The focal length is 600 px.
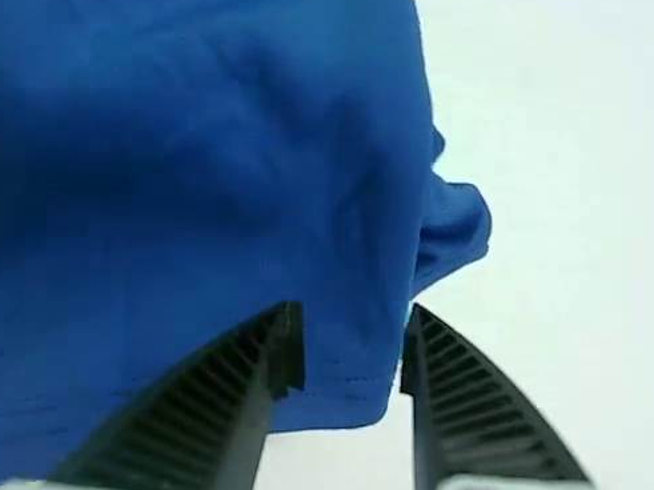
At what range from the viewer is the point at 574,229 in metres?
0.233

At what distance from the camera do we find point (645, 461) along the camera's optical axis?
0.842ft

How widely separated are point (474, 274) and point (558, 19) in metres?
0.099

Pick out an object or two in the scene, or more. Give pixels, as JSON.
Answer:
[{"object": "folded blue shirt", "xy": [152, 116]}]

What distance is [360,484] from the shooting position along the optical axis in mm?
227

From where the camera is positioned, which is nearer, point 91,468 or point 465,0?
point 91,468

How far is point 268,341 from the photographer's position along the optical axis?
0.394ft

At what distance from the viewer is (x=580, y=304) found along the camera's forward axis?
0.238 metres

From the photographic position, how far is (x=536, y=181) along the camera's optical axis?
226mm

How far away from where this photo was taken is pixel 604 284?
0.786 feet

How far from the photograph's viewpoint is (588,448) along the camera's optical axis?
0.249 meters

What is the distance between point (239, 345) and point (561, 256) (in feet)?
0.519

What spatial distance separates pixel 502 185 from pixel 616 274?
0.063 m

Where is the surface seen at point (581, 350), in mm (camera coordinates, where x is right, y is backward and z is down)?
(102, -241, 42)

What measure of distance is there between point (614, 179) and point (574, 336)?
0.210 feet

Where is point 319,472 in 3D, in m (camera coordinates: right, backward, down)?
(-0.003, -0.222, 0.083)

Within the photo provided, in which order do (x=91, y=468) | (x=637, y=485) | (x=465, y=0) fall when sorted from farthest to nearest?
(x=637, y=485) → (x=465, y=0) → (x=91, y=468)

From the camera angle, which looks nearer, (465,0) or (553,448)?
(553,448)
